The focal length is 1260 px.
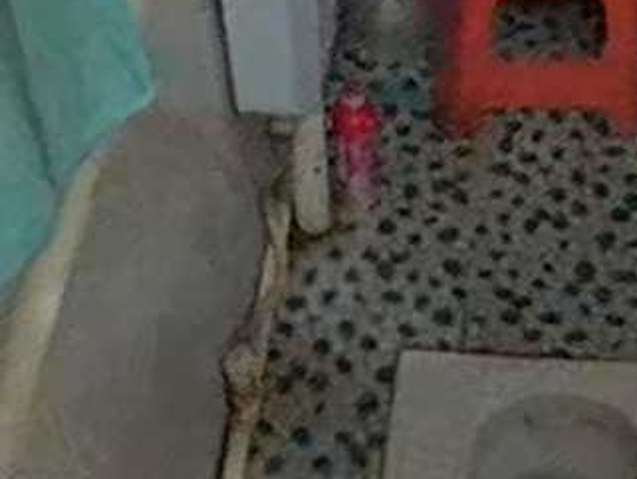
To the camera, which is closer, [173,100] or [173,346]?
[173,100]

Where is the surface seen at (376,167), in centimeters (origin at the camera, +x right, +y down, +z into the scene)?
(8.8, -11.0, 192.5)

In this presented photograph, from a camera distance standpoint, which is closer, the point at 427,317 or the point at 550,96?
the point at 427,317

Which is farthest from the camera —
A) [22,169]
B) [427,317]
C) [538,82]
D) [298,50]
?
[538,82]

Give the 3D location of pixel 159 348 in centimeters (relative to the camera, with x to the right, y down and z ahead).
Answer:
(-22.9, 15.8, 183.7)

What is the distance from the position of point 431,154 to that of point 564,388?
47.9 centimetres

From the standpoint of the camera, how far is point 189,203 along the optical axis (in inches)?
68.58

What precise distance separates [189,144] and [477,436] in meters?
0.55

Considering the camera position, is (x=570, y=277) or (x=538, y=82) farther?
(x=538, y=82)

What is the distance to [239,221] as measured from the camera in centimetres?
177.4

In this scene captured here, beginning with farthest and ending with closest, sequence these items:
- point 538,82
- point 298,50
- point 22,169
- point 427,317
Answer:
point 538,82 > point 427,317 > point 298,50 > point 22,169

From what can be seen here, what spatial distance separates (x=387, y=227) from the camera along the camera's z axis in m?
1.91

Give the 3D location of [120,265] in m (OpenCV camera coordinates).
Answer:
(-0.274, 0.036, 1.767)

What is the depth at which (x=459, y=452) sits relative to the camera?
169.1 centimetres

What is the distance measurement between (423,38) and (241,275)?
63.6cm

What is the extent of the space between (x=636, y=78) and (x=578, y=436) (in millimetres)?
776

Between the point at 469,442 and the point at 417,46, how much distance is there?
807 mm

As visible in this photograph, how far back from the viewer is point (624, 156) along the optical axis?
2.00 meters

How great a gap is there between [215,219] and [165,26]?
347 millimetres

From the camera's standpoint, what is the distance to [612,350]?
176.7cm

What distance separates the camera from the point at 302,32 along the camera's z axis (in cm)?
159.1

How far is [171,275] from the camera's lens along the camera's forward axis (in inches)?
70.73

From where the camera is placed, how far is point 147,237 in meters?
1.76
